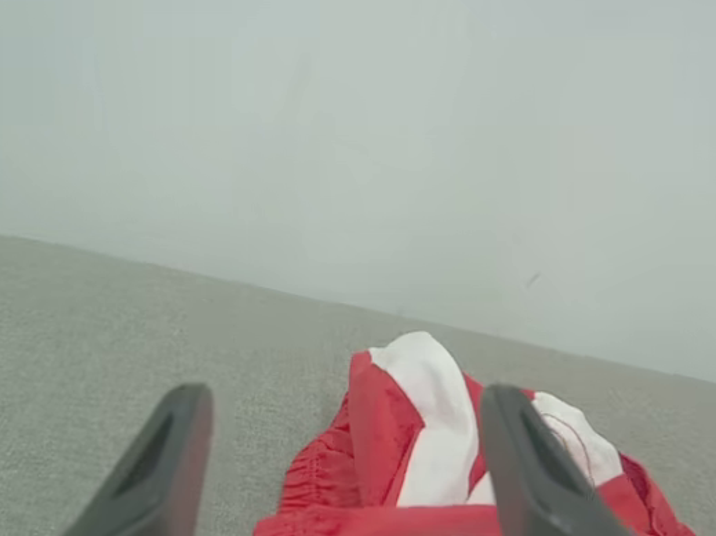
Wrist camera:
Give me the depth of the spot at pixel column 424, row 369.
~24.7 cm.
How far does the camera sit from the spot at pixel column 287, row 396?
~34.5 cm.
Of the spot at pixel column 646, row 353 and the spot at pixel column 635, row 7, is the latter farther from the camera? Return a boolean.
False
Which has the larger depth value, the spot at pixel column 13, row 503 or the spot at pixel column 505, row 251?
The spot at pixel column 505, row 251.
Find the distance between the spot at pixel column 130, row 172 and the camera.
~64.7 cm.
